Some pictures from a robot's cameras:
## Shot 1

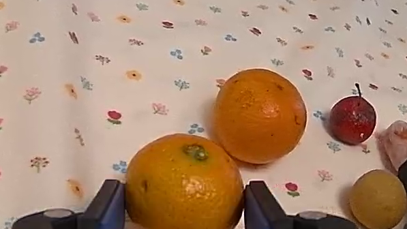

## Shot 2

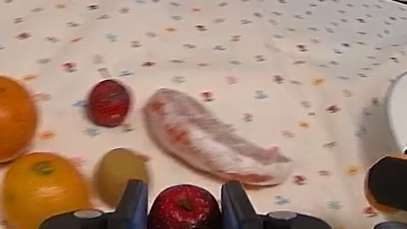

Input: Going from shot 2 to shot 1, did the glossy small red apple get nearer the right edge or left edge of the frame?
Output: Right edge
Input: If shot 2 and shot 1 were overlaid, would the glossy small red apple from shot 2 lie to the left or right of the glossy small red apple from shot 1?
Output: Left
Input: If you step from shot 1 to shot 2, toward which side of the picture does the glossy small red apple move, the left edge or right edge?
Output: Left edge
